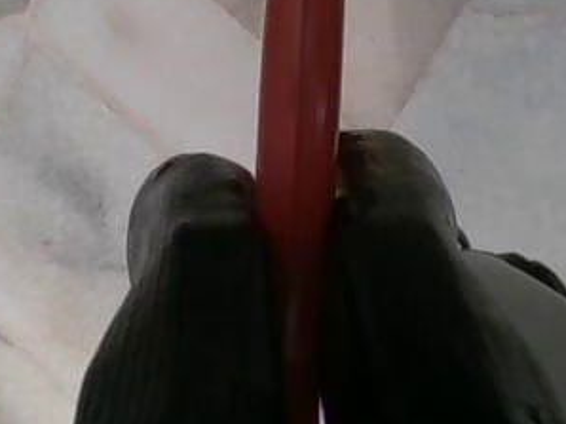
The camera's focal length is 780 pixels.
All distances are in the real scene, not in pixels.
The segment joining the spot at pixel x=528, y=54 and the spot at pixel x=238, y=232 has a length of 583 millimeters.
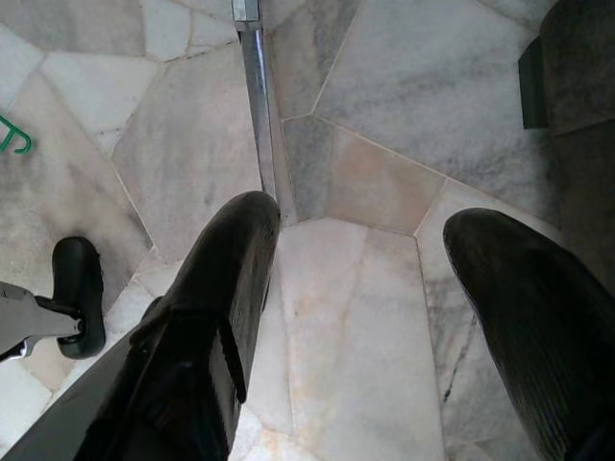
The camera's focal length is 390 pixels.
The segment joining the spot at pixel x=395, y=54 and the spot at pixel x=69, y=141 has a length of 552 millimeters.
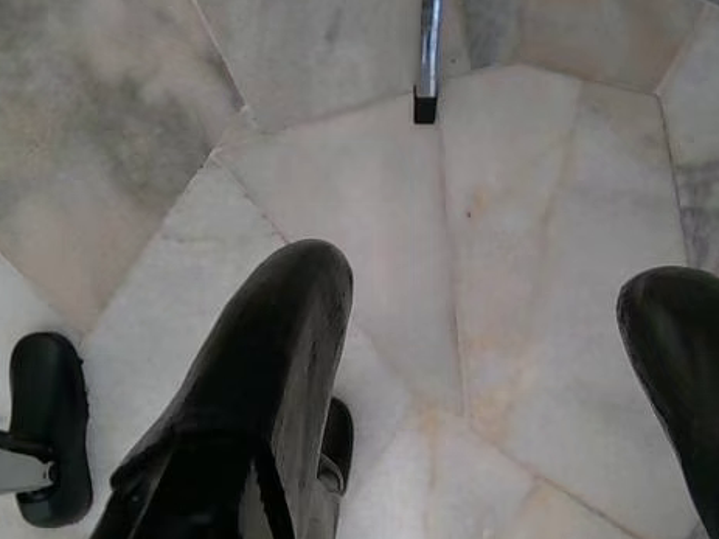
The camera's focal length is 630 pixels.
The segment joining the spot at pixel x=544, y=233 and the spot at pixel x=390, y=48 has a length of 247 millimeters.
